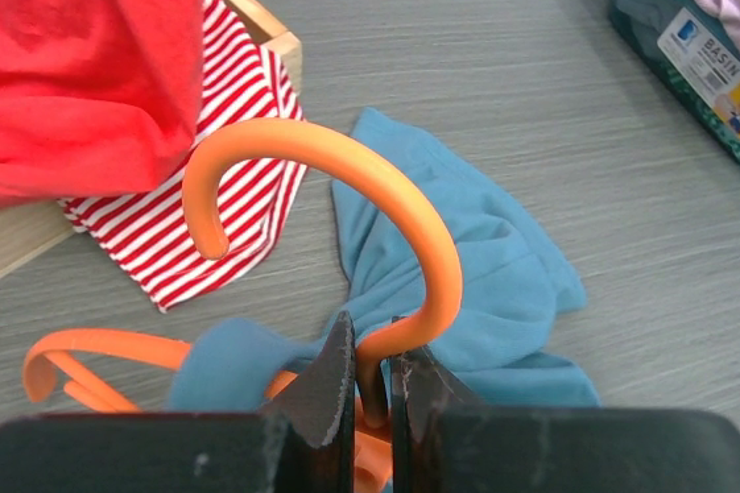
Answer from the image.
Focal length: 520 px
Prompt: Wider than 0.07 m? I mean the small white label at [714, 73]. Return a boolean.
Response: false

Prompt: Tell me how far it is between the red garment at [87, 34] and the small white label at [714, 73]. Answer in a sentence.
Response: I get 0.485 m.

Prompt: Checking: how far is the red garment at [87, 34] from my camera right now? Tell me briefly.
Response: 0.231 m, roughly.

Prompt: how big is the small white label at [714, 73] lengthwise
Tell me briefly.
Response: 0.083 m or so.

